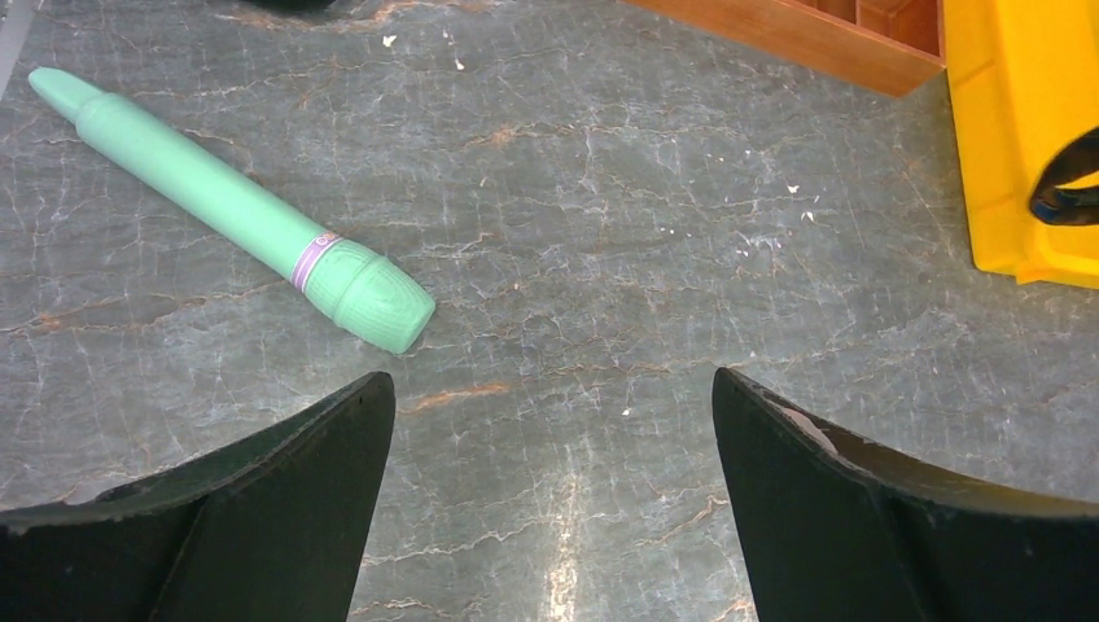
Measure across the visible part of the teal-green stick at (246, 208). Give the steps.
Physical span ≈ 23.2 cm
Edges: (53, 68), (419, 333)
Span in pixels = √((419 − 53)² + (333 − 68)²) = 452 px
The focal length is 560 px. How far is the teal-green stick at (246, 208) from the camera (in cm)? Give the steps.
Distance from the camera = focal length × physical span ÷ span in pixels = 560 × 23.2 ÷ 452 = 28.7 cm
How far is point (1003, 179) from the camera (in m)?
0.45
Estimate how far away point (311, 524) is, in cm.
9.8
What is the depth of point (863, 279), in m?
0.44
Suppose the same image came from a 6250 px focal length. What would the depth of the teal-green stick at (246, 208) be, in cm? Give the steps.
Distance from the camera = focal length × physical span ÷ span in pixels = 6250 × 23.2 ÷ 452 = 320.8 cm
